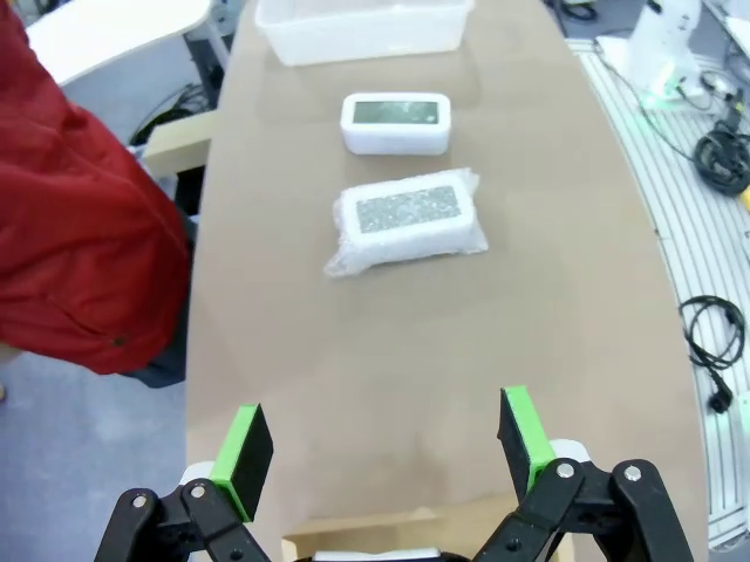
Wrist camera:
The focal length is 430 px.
Question: How far does the grey-green screen lie from the point of view of this shot, in meters?
Answer: approx. 0.509 m

Question: Give me the range from the camera to the dark printed label. Answer in meters.
Answer: approx. 0.444 m

Question: How much does the dark printed label measure along its longest side, in meters?
Answer: approx. 0.108 m

Question: Could you tell me how far apart the grey-green screen at column 396, row 112 and the dark printed label at column 407, row 218 really are, in meters?
Answer: approx. 0.163 m

